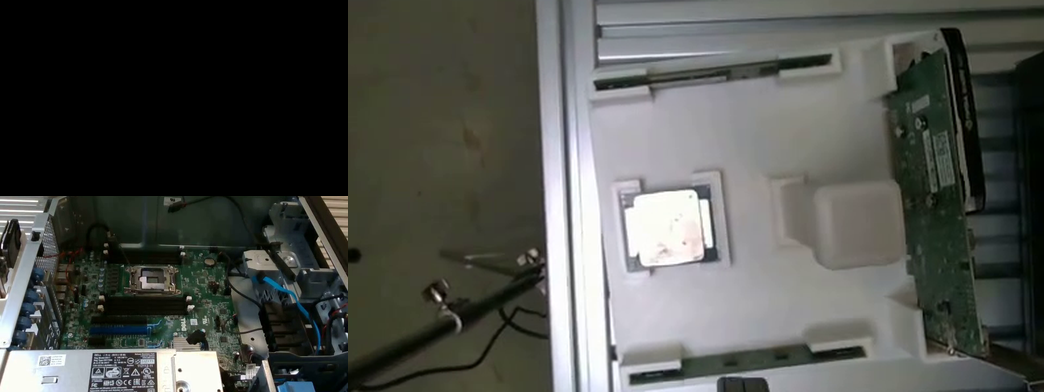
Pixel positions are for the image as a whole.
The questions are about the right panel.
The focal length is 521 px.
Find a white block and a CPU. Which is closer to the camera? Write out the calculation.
White block: at (857, 220), depth ≈ 17.3 cm
CPU: at (666, 230), depth ≈ 30.3 cm
Compare the depths: 17.3 < 30.3
Closer to the camera: white block
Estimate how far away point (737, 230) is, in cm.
31.5
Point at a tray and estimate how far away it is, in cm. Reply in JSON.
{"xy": [679, 139], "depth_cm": 31.6}
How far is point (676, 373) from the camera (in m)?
0.297
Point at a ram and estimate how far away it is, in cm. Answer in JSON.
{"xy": [704, 366], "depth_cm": 30.2}
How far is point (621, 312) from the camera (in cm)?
31.8
